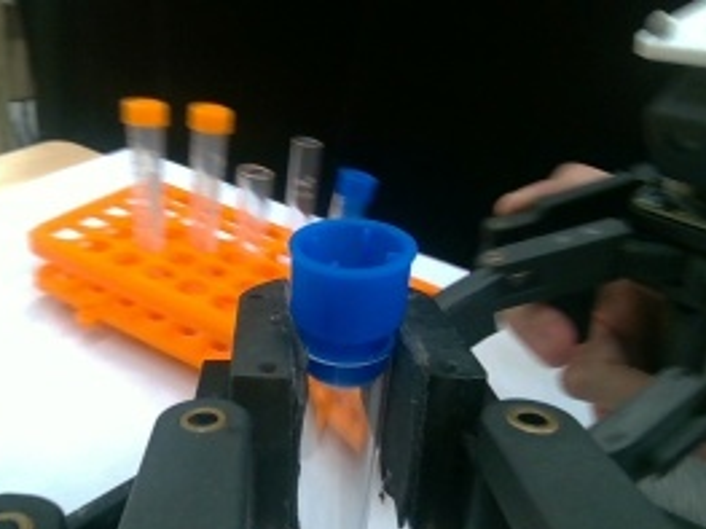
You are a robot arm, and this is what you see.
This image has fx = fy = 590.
1. Viewed from the camera, which direction does the orange-capped tube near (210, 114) move if it trades places with the blue cap near (361, 318): right or left?
[1] right [2] left
[1]
2. If a loop walks image rows from top to bottom, which of the orange-capped tube or the blue cap near (361, 318) does it hit last?
[1] the orange-capped tube [2] the blue cap
[2]
3. If a sheet slid horizontally across the camera's lens and covered the blue cap near (361, 318) before the orange-capped tube, which side did it come in from, right or left?
[1] right [2] left
[1]
4. If a robot cleared objects in order of distance from the camera, nearest first, would the orange-capped tube be cleared before the blue cap near (361, 318)?
[1] yes [2] no
[2]
5. Which is safer from a crop that removes the top part of the photo, the blue cap near (361, 318) or the orange-capped tube?
[1] the blue cap [2] the orange-capped tube
[1]
6. If the camera fired its flash, would the orange-capped tube catch more of that light than the blue cap near (361, 318)?
[1] no [2] yes
[1]
